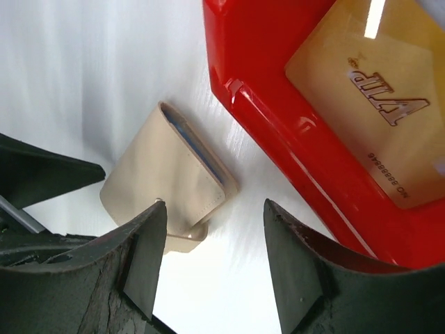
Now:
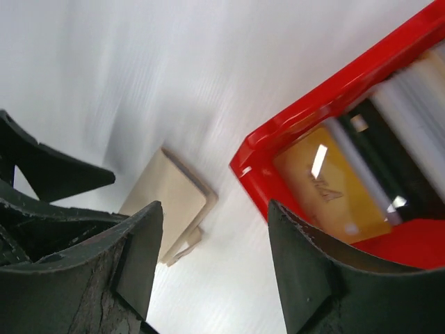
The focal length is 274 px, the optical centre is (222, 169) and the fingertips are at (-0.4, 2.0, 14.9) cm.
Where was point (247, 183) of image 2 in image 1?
[246, 115]
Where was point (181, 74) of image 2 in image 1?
out of view
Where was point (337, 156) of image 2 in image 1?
[412, 19]
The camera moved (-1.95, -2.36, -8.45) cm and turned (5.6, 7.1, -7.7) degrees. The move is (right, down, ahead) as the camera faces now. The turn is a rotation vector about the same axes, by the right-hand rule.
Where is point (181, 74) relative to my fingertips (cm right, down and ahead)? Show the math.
Same point in image 1: out of view, so can't triangulate
Estimated depth ≈ 26.2 cm
Right of the camera = (x − centre x) × depth / focal length = (181 − 222) × 26.2 / 274 = -3.9 cm
Down from the camera = (y − centre y) × depth / focal length = (74 − 169) × 26.2 / 274 = -9.1 cm
From the fingertips = (right, down, depth) − fingertips = (-3.9, -9.1, 26.2) − (-0.4, 2.0, 14.9) = (-3.5, -11.1, 11.3) cm
Is that point where the fingertips would close? no
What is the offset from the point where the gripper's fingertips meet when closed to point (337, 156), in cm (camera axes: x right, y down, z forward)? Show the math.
Same point in image 1: (412, 19)
Lens distortion: small
Without the rotation = (412, 19) rotated by (-5.6, -7.1, 7.7) degrees = (373, 83)
Shift in y = 83 − 156 = -73 px
Pixels from centre = 83 − 169 = -86 px
Depth = (focal length × move down − pixels from centre × move ahead) / shift = (274 × (-2.36) − (-86) × (-8.45)) / (-73) = (-646.64 − 726.7) / (-73) = -1373.34 / (-73) = 18.8 cm
Right of the camera = (x − centre x) × depth / focal length = (337 − 222) × 18.8 / 274 = 7.9 cm
Down from the camera = (y − centre y) × depth / focal length = (156 − 169) × 18.8 / 274 = -0.9 cm
From the fingertips = (right, down, depth) − fingertips = (7.9, -0.9, 18.8) − (-0.4, 2.0, 14.9) = (8.3, -2.9, 3.9) cm
Is that point where the fingertips would close? no
